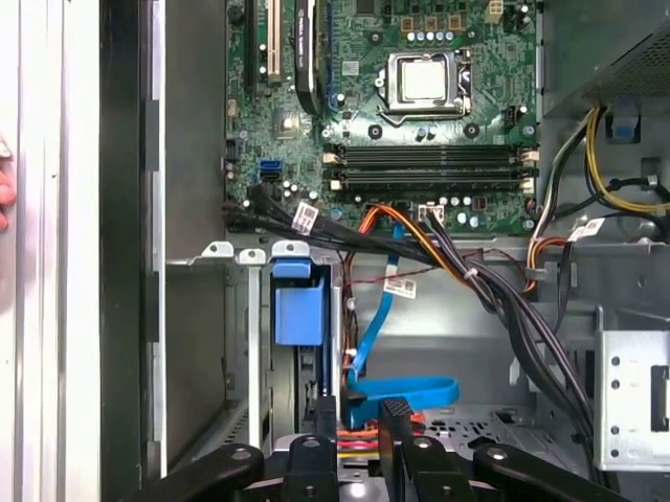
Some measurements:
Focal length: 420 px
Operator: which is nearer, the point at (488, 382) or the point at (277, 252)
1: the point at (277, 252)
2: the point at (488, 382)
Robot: 1
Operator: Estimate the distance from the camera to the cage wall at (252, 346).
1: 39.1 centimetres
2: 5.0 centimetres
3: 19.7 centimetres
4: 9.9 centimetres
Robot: 3
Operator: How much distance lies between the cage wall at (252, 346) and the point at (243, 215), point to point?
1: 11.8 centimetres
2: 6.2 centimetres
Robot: 1
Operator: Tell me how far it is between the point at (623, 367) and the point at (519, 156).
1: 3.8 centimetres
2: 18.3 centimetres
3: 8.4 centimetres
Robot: 2
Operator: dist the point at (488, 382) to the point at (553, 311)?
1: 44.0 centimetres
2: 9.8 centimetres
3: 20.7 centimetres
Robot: 2
